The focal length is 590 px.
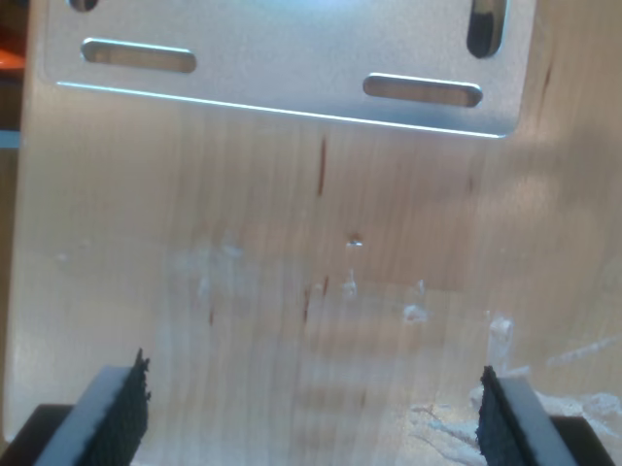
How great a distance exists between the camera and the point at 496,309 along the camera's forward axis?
17.0cm

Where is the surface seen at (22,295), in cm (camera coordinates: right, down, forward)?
(-8.7, 1.9, 17.6)

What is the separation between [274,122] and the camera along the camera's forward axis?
16.5 centimetres

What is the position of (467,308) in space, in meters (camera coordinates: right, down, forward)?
(0.043, 0.022, 0.171)

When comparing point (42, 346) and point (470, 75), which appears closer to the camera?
point (470, 75)

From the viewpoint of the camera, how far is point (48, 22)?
0.160 m

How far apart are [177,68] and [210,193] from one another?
0.035 metres

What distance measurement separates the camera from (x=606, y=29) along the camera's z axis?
0.519 ft

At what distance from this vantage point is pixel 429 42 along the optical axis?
0.155m

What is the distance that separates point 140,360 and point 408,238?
0.287 ft

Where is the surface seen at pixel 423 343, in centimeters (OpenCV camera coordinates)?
(3.1, 3.3, 17.3)

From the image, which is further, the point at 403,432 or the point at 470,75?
the point at 403,432

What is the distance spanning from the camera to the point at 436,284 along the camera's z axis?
0.170 metres

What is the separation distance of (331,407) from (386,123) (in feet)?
0.277

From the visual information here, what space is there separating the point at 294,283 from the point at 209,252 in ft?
0.087

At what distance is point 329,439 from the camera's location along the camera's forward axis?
0.585 feet

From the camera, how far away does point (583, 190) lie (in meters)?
0.165

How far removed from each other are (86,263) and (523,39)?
136 mm

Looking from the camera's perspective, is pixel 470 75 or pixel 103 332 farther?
pixel 103 332

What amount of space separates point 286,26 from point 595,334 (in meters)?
0.121

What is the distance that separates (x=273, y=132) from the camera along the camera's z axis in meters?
0.166
